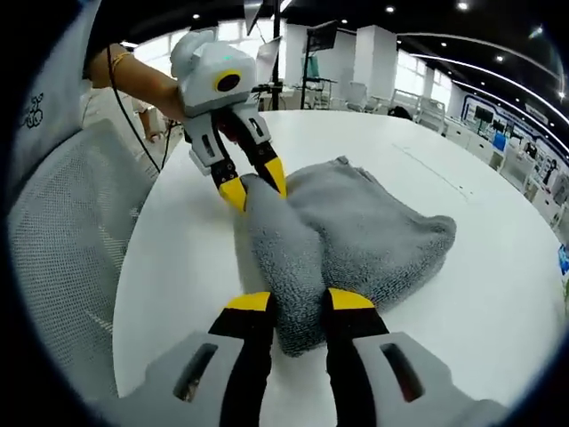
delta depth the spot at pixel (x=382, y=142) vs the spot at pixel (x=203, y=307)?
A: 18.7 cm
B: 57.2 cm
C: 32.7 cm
C
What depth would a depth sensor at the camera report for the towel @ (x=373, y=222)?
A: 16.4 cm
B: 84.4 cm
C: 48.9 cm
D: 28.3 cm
A
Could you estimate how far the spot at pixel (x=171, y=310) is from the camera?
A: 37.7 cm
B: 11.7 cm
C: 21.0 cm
B
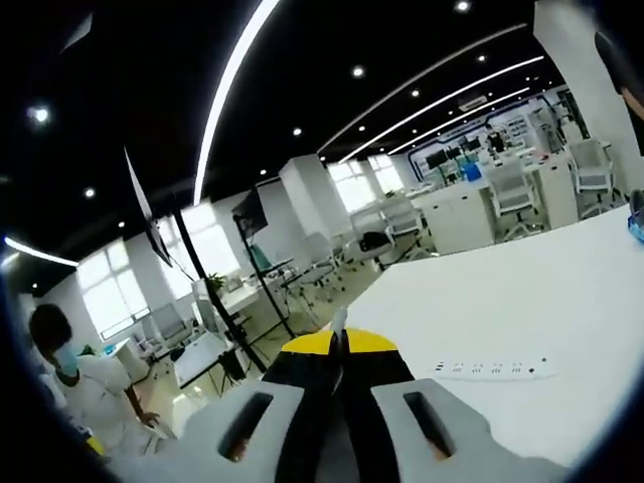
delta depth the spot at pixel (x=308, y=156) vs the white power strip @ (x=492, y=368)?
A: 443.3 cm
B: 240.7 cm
A
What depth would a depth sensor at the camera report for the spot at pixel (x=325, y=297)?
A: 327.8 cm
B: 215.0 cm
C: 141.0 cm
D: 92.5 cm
A
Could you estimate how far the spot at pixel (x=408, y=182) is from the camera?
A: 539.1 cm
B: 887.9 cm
A
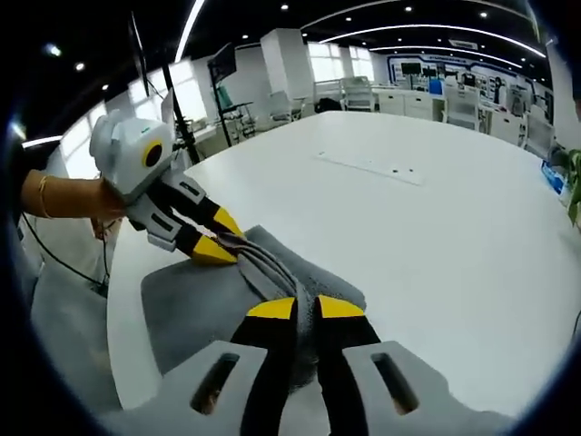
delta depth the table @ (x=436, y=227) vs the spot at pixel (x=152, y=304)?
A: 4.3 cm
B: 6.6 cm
B
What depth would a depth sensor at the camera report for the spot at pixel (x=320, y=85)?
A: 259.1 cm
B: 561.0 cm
A
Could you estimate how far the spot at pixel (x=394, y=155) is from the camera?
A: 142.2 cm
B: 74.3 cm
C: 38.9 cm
C
